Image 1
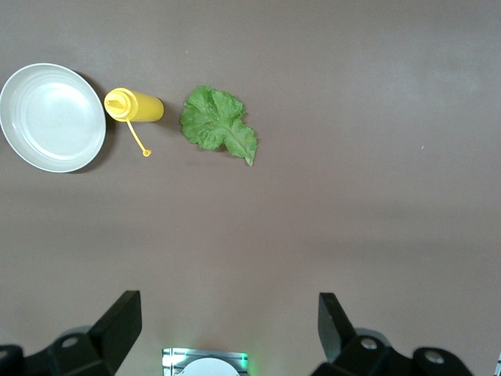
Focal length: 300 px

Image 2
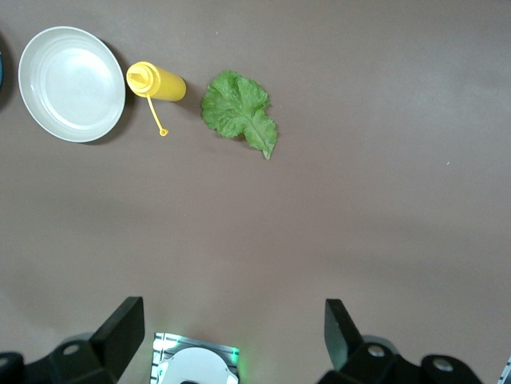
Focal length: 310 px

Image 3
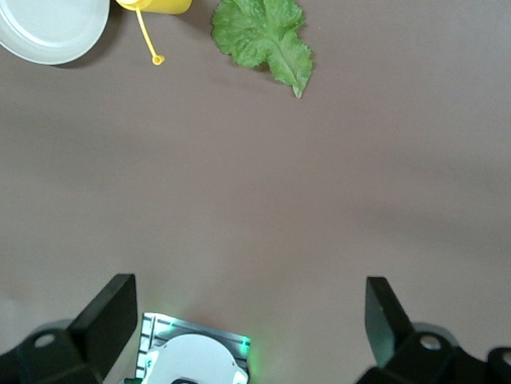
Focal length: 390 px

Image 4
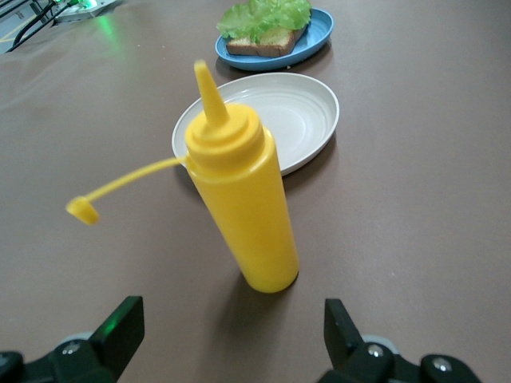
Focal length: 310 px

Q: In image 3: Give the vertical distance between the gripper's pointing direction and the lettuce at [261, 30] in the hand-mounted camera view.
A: 16.8 cm up.
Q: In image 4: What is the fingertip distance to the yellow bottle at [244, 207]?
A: 5.2 cm, roughly.
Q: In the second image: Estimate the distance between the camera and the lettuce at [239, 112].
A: Its depth is about 55.9 cm.
